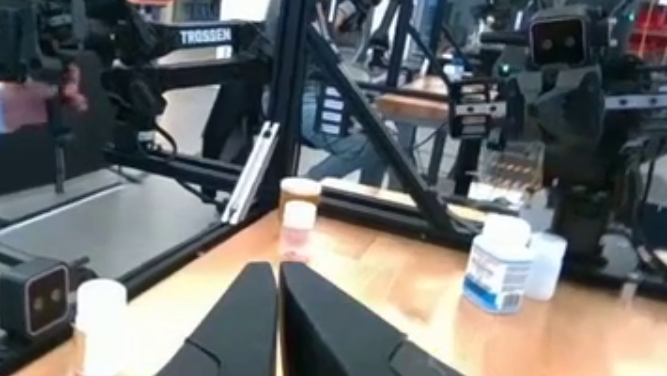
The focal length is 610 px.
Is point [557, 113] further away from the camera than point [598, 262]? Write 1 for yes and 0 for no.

0

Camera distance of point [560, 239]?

65.7 centimetres.

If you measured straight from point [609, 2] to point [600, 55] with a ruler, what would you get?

5.6 centimetres.

